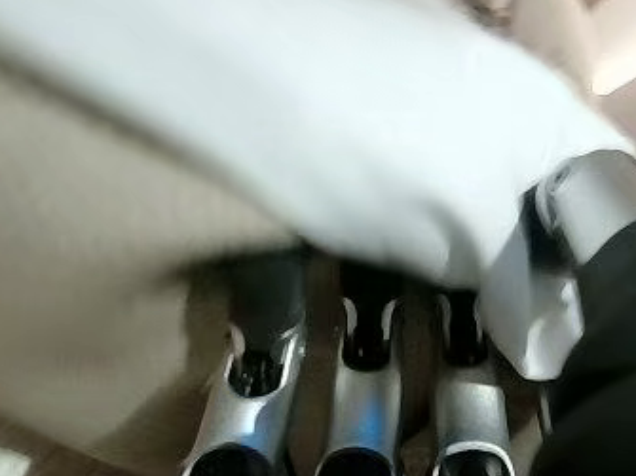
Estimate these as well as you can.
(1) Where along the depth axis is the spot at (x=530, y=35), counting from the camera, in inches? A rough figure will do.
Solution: 56 inches
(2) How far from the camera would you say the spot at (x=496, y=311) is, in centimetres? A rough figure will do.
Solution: 11 centimetres
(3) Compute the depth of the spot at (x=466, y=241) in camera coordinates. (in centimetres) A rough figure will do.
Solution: 11 centimetres
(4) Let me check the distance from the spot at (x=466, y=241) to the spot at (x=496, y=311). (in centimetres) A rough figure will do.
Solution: 2 centimetres
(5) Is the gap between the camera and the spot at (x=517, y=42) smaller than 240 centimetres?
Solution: Yes
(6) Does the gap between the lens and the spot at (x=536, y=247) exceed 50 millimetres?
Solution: Yes
